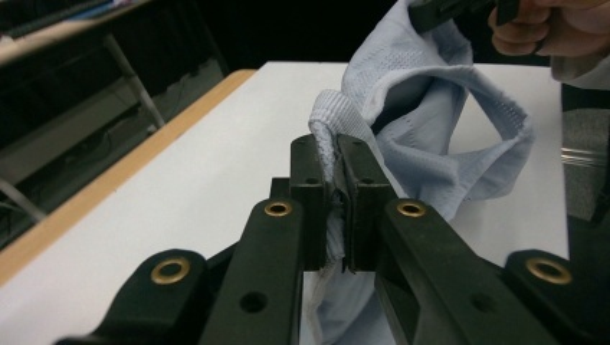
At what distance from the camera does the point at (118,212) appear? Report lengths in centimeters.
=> roughly 39.3 centimeters
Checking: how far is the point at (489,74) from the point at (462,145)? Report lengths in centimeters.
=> roughly 18.1 centimeters
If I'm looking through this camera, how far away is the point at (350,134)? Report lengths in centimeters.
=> roughly 12.4 centimeters
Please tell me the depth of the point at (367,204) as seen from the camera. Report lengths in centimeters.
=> roughly 8.2 centimeters
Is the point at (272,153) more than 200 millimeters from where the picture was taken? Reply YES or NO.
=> YES
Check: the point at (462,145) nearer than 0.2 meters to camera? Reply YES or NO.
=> NO
